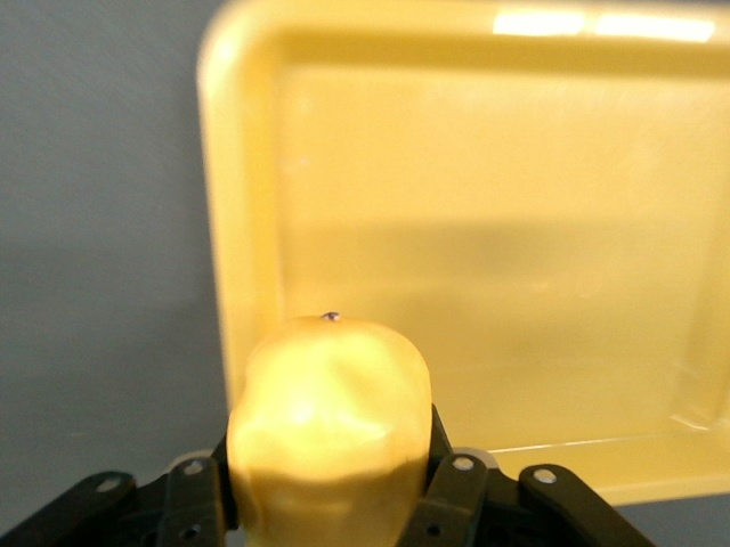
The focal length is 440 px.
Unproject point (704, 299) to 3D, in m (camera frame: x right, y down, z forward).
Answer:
(0.203, 0.013, 0.265)

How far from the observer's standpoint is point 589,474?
10.49 inches

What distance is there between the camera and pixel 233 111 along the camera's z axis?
17.8 cm

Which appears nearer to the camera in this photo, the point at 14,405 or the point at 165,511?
the point at 165,511

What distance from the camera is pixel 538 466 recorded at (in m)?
0.113

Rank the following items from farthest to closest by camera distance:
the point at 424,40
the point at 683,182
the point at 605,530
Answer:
the point at 683,182 → the point at 424,40 → the point at 605,530

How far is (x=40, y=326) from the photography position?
8.46 inches

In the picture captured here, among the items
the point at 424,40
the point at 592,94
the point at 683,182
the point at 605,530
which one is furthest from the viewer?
the point at 683,182

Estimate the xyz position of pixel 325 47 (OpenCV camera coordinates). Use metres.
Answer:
(-0.019, -0.100, 0.190)

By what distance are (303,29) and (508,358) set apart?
19.9 cm

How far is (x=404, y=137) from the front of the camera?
21.4cm

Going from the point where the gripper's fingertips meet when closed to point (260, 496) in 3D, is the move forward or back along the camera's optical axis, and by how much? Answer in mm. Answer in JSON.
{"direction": "back", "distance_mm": 50}

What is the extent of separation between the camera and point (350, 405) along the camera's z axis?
114 mm

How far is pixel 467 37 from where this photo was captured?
19.3cm

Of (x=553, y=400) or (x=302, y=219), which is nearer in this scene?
(x=302, y=219)

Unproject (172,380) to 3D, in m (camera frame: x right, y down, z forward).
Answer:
(-0.103, 0.054, 0.232)

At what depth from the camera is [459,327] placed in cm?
24.5

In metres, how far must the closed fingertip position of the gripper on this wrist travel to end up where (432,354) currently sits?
0.097

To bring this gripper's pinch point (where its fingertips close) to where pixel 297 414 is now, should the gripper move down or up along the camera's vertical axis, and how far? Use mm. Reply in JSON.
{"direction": "up", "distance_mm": 28}

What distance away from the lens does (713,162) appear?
0.242 m

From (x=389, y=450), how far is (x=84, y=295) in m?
0.179

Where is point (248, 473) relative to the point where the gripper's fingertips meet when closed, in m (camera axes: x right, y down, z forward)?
(-0.021, -0.011, -0.050)

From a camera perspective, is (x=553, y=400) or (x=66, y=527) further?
(x=553, y=400)

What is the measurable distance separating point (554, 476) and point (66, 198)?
0.735 feet

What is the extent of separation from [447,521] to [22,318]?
224 millimetres

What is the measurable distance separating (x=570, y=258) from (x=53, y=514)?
0.243 meters

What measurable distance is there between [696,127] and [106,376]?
0.337 metres
